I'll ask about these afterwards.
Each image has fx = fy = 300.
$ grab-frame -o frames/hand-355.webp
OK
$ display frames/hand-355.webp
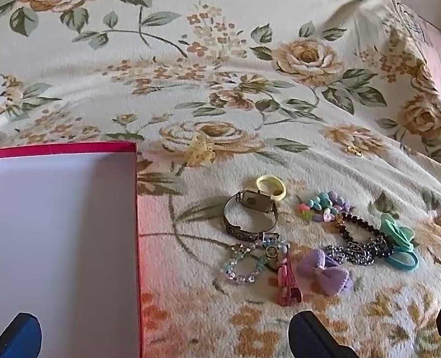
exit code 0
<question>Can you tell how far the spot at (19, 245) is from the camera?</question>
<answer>About 236 mm.</answer>
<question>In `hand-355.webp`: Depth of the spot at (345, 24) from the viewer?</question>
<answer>About 686 mm.</answer>
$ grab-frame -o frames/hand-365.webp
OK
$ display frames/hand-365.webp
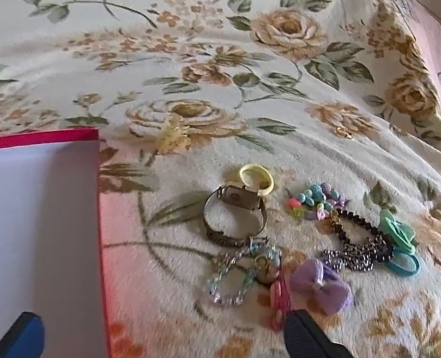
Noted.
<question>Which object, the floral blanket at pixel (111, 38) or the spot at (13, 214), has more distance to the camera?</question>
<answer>The floral blanket at pixel (111, 38).</answer>
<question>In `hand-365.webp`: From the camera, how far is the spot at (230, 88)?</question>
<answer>About 479 mm.</answer>
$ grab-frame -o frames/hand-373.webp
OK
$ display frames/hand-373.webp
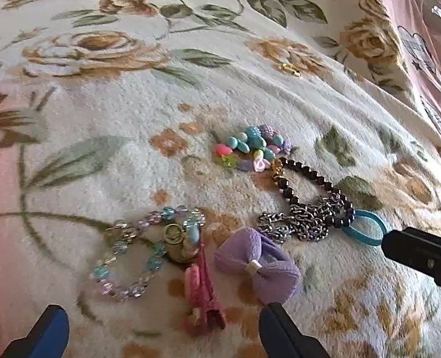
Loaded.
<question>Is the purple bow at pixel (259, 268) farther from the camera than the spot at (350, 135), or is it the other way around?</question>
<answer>The spot at (350, 135).</answer>
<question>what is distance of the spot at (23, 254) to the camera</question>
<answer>About 135 mm.</answer>
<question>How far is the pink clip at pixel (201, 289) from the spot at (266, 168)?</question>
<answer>About 120 mm.</answer>
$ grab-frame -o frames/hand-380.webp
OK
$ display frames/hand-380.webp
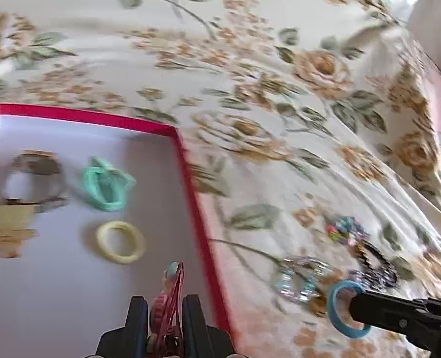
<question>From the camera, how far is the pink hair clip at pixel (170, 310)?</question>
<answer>About 104 mm.</answer>
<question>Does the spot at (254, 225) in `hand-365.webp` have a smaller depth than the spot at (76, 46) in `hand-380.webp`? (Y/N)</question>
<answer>Y.</answer>
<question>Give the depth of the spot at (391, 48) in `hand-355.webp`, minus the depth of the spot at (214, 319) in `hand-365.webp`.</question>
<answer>483 mm.</answer>
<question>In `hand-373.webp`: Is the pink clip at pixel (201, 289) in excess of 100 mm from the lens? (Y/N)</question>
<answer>Y.</answer>
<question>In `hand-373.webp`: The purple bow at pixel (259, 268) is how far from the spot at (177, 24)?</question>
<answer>About 340 mm.</answer>
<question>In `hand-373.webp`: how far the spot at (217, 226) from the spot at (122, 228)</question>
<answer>About 58 mm.</answer>
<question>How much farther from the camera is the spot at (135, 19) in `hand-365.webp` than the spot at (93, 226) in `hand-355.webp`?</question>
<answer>213 mm.</answer>
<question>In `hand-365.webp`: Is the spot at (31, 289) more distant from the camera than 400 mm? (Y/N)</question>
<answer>N.</answer>
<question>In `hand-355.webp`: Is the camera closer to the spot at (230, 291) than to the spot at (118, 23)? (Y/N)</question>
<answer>Y.</answer>
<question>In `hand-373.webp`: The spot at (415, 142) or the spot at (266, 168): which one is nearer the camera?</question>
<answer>The spot at (266, 168).</answer>
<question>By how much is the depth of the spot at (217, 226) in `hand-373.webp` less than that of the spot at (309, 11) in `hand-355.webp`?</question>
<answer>493 mm.</answer>
